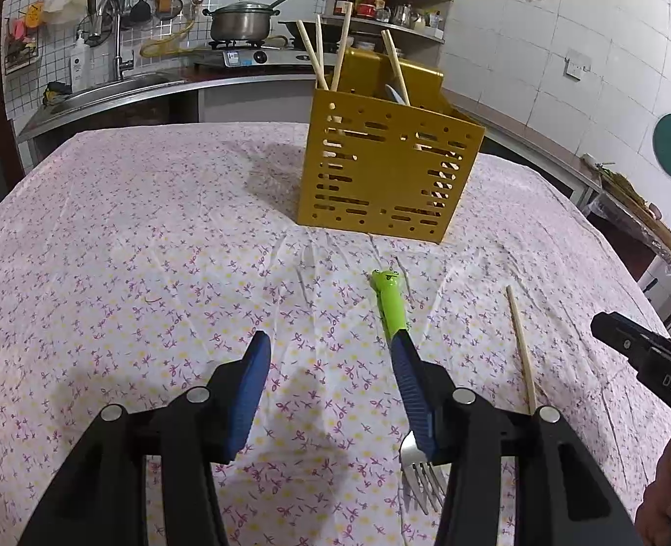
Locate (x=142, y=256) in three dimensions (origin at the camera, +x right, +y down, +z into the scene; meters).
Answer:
(-0.162, -0.013, 0.217)

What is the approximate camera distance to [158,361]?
0.529 ft

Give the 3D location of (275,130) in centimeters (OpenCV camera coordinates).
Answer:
(-9.8, -23.2, 45.1)

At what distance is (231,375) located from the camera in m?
0.09

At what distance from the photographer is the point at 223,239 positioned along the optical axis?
0.815 ft

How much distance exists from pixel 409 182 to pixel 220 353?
210 mm

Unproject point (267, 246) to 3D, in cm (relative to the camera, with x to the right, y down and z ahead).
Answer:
(-5.8, -2.3, 25.3)

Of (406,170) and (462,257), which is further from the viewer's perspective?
(462,257)

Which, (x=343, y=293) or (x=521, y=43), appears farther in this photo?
(x=521, y=43)

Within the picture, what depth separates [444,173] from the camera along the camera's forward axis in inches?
10.06

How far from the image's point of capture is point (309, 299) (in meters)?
0.22

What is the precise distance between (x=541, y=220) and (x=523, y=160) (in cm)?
78.5

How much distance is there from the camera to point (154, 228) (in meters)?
0.24

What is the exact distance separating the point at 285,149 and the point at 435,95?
0.22m

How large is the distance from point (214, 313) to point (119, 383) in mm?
84

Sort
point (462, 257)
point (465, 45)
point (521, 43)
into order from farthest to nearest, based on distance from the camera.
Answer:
1. point (465, 45)
2. point (521, 43)
3. point (462, 257)

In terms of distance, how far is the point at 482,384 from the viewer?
0.632ft

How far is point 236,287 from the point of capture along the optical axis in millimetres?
217

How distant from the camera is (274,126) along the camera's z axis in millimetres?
469

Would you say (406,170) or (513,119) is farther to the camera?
(513,119)

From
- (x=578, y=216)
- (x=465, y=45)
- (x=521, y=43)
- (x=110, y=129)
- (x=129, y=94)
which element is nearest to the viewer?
(x=110, y=129)

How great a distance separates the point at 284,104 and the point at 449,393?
1256 mm

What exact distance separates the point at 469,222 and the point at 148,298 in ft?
1.16
